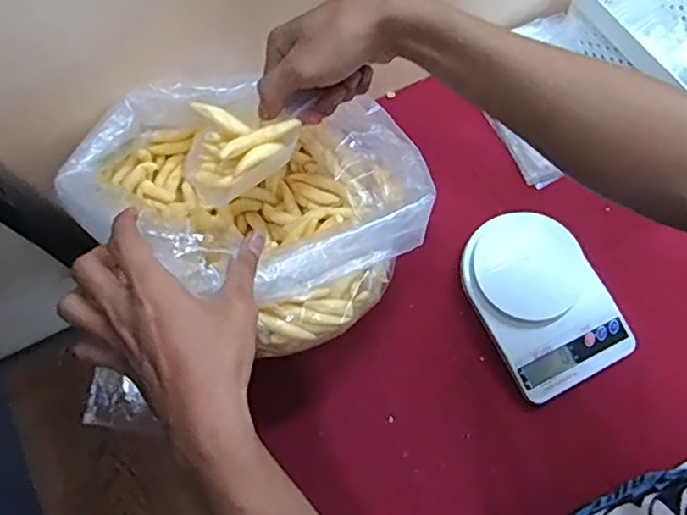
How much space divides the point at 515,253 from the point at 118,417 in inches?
15.59

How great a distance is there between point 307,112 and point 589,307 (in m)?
0.35

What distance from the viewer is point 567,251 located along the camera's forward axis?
597 mm

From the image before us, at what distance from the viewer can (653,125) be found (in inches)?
13.35

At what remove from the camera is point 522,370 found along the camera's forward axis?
22.43 inches

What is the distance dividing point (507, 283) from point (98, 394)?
0.38 metres

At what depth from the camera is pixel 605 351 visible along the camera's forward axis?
0.58 m

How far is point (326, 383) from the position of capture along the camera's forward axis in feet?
1.87

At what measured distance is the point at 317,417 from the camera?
55.9 cm

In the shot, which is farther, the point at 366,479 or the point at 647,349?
the point at 647,349

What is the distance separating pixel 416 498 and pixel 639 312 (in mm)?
310

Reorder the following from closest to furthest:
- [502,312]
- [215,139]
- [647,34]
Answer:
1. [215,139]
2. [502,312]
3. [647,34]

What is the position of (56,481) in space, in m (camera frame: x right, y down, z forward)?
(-0.337, 0.265, 0.723)

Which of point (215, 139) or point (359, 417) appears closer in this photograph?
point (215, 139)

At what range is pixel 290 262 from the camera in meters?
0.44

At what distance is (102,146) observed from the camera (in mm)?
479

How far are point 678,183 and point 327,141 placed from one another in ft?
0.91

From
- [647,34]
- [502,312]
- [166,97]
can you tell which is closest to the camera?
[166,97]

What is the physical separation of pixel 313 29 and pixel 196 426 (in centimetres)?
25.9

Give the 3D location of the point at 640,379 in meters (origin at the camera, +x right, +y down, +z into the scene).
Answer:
(0.313, 0.129, 0.600)

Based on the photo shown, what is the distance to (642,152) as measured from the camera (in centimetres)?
35.0

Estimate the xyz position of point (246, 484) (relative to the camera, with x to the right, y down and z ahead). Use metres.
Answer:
(-0.054, 0.128, 0.337)
